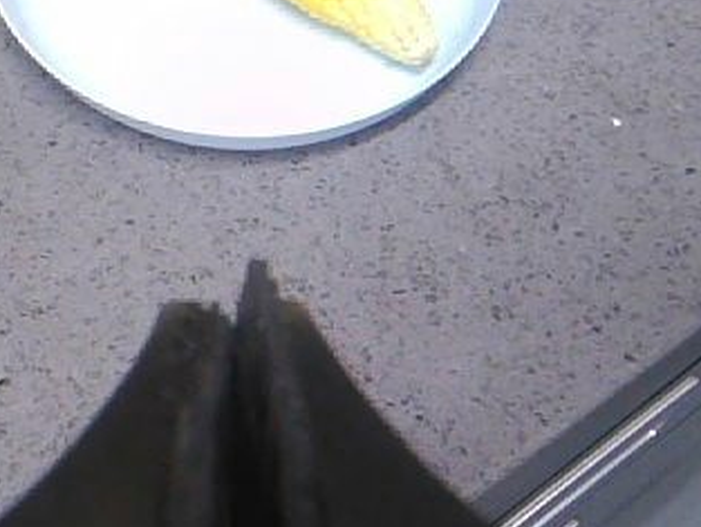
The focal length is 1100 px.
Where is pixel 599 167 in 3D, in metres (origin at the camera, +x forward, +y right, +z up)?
(0.363, 0.080, 0.031)

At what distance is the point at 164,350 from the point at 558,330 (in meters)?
0.239

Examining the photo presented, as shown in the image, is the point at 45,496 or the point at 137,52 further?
the point at 137,52

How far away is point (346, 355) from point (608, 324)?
0.255 ft

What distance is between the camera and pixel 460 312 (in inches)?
13.07

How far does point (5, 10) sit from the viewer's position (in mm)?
347

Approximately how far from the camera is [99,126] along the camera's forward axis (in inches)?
13.88

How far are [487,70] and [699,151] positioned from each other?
0.072m

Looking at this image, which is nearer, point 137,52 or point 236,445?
point 236,445

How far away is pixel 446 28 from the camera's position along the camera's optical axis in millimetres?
377

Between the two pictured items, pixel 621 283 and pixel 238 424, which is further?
pixel 621 283

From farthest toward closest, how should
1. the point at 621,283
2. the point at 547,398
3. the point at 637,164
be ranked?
the point at 637,164
the point at 621,283
the point at 547,398

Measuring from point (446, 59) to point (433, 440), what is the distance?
0.127 metres

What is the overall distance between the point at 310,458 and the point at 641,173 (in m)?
0.296

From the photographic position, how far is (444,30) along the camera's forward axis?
0.377m

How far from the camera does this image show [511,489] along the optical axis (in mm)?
317

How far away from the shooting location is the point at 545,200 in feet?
1.163

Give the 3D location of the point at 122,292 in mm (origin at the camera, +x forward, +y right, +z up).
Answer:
(323, -67, -9)

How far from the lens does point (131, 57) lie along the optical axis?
36.1cm

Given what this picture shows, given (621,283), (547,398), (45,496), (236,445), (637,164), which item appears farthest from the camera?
(637,164)

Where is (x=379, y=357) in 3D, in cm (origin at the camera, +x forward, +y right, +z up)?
(32.2, 0.8, -2.6)

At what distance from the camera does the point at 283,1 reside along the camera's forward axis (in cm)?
38.1

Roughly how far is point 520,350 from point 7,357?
0.147 metres
